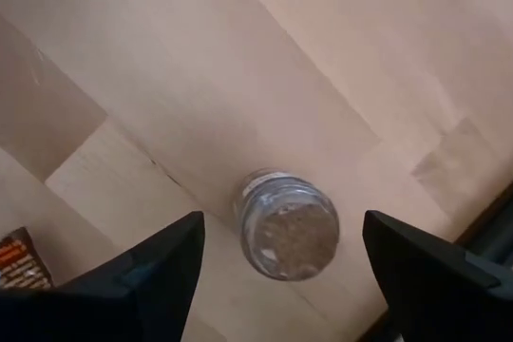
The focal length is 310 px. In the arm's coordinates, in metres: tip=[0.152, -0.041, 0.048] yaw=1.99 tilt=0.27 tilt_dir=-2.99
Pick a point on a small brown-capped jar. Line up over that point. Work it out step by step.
Small brown-capped jar: pixel (288, 236)
Where the gripper would land: (284, 217)
Gap right in the image ≈ 0.001 m
Gap up in the image ≈ -0.007 m
Image right, in the arm's axes = (cos(yaw), sin(yaw)) = (cos(1.99), sin(1.99)) = (-0.407, 0.913)
Image up, in the arm's axes = (-sin(yaw), cos(yaw)) = (-0.913, -0.407)
Move = gap right × image right + gap up × image up = 0.001 × (-0.407, 0.913) + (-0.007) × (-0.913, -0.407) = (0.006, 0.004) m
Target = tip + move = (0.152, -0.041) + (0.006, 0.004) = (0.158, -0.037) m
Length of the move = √(0.006² + 0.004²) = 0.007 m
Lined up before moving (within 0.02 m)? 0.007 < 0.02, so yes
